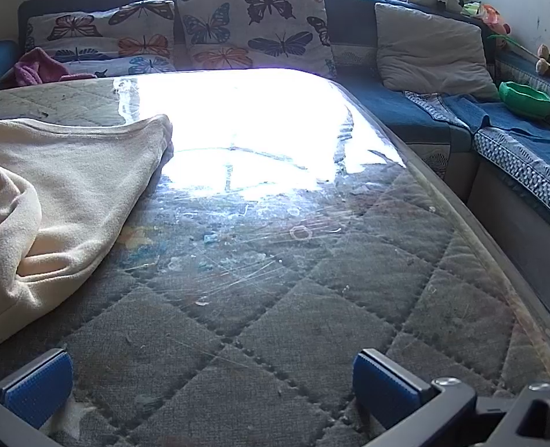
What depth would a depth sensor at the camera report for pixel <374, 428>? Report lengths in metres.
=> 0.139 metres
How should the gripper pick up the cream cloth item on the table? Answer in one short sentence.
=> Pinch a loose fold or edge of the fabric and lift it gently.
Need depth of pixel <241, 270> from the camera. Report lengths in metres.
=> 0.203 metres
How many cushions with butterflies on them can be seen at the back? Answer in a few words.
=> Two butterfly cushions.
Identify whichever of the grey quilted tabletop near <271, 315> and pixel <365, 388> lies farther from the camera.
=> the grey quilted tabletop near <271, 315>
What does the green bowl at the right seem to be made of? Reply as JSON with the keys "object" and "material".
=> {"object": "green bowl", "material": "plastic"}
